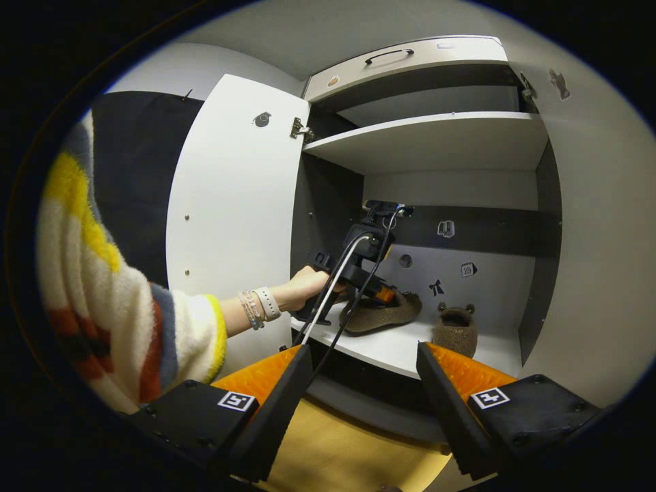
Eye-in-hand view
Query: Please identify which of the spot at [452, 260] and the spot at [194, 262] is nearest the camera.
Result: spot at [194, 262]
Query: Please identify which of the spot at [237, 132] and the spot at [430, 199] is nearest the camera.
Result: spot at [237, 132]
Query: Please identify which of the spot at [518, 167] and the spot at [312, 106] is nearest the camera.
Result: spot at [518, 167]
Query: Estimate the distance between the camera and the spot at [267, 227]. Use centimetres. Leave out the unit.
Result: 43.2
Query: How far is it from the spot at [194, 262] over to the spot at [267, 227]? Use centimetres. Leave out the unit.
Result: 16.9
